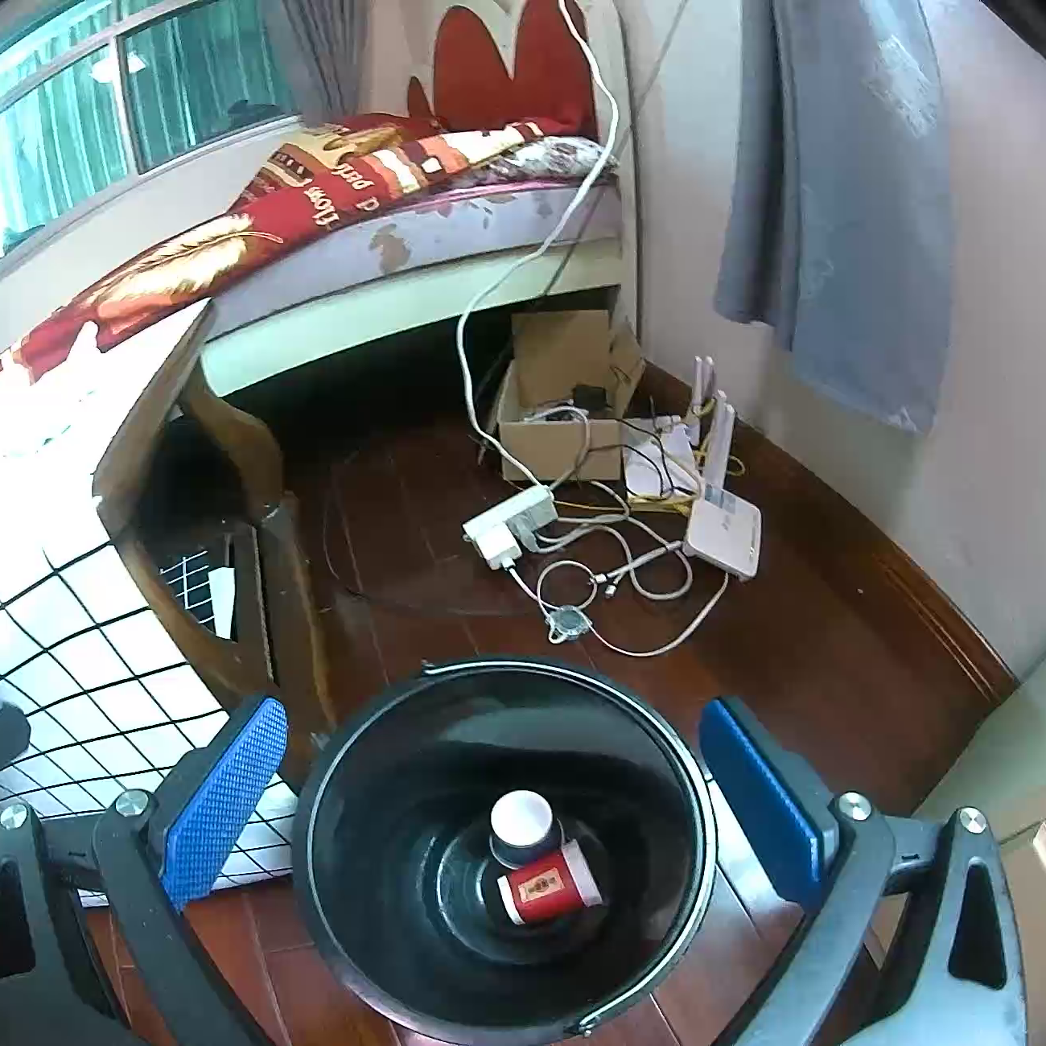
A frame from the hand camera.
Accounting for perspective, the smaller of the red paper cup at pixel (546, 885) and the power strip at pixel (509, 524) is the red paper cup.
Toward the blue cup at pixel (523, 825), the cardboard box at pixel (566, 386) must move in the image in this vertical direction: down.
Left/right direction to push the router at pixel (723, 524) to the power strip at pixel (509, 524): left.
Measured against the blue cup at pixel (523, 825), the router at pixel (723, 524) falls to the right in the image.
